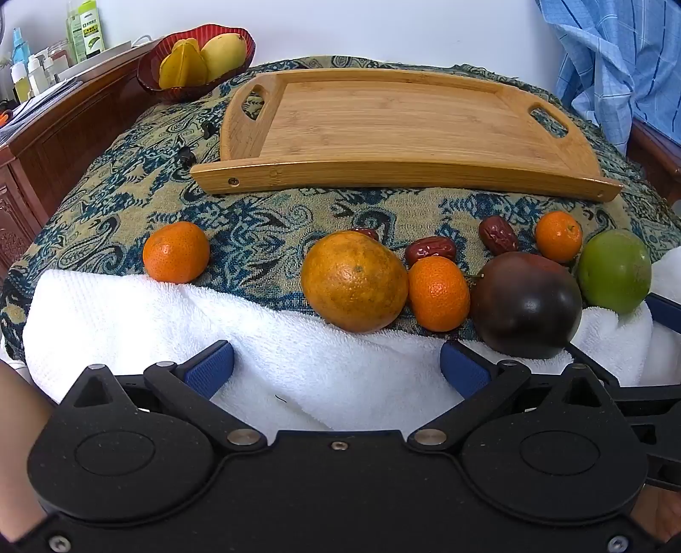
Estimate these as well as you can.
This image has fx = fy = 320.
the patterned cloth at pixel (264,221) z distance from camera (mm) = 210
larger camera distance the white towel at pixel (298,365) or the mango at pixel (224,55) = mango
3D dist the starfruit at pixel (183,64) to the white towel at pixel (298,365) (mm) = 470
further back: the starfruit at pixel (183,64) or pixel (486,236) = starfruit at pixel (183,64)
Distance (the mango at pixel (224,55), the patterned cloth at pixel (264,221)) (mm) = 382
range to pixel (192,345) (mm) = 141
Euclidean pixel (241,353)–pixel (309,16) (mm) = 723
